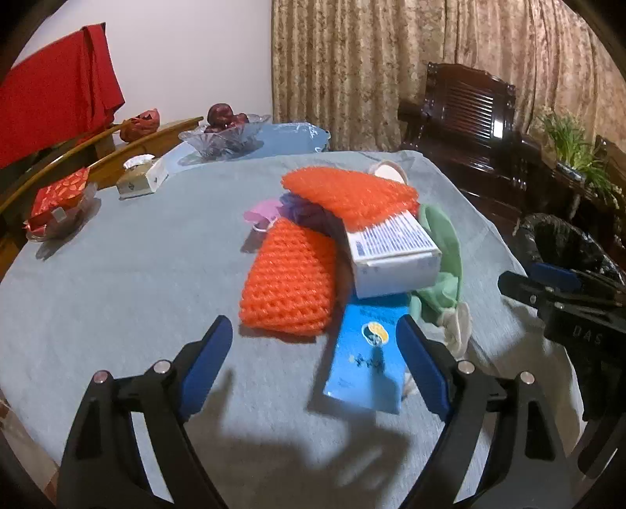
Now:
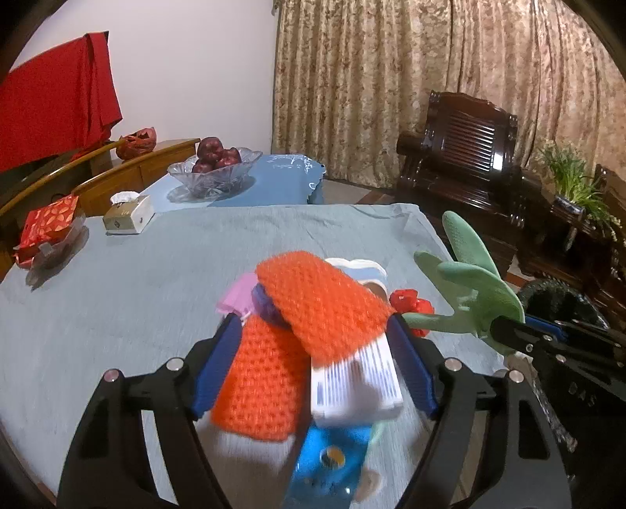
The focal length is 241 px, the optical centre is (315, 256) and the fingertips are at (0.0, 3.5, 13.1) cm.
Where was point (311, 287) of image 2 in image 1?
[337, 179]
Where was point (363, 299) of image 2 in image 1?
[387, 185]
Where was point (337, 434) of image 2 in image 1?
[375, 311]
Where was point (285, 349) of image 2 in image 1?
[313, 243]
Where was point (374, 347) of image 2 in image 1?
[402, 216]
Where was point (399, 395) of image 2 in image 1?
[434, 245]
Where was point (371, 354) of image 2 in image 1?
[400, 221]
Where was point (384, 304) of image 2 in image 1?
[407, 187]
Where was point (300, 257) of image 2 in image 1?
[323, 168]
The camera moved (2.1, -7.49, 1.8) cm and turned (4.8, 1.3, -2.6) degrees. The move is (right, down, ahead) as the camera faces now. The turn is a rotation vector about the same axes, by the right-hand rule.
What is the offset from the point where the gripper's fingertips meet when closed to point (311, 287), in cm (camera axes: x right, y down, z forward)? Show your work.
Match in image 1: (337, 179)
Lens distortion: small
With the camera's turn undone = (337, 179) rotated by (-4.8, -1.3, 2.6) degrees = (334, 202)
Disparity in y = 202 − 287 = -85 px
Pixels from centre = 202 − 256 = -54 px
Depth = (focal length × move down − pixels from centre × move ahead) / disparity = (241 × (-7.49) − (-54) × 1.8) / (-85) = (-1805.09 − (-97.2)) / (-85) = -1707.89 / (-85) = 20.1 cm
Right of the camera = (x − centre x) × depth / focal length = (311 − 315) × 20.1 / 241 = -0.3 cm
Down from the camera = (y − centre y) × depth / focal length = (287 − 256) × 20.1 / 241 = 2.6 cm
From the fingertips = (right, down, depth) − fingertips = (-0.3, 2.6, 20.1) − (0.0, 3.5, 13.1) = (-0.3, -0.9, 7.0) cm
Is that point where the fingertips would close? no
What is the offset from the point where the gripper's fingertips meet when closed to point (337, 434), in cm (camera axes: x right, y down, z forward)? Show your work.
Match in image 1: (375, 311)
Lens distortion: too large to triangulate
Estimated depth ≈ 13.6 cm
Right of the camera ≈ 1.5 cm
Down from the camera ≈ 12.6 cm
From the fingertips = (right, down, depth) − fingertips = (1.5, 12.6, 13.6) − (0.0, 3.5, 13.1) = (1.5, 9.1, 0.5) cm
Is that point where the fingertips would close? no
